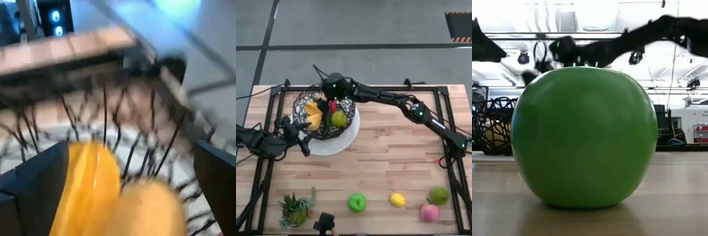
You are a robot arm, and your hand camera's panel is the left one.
the basket at (123,111) distance from fingertips: 206 mm.
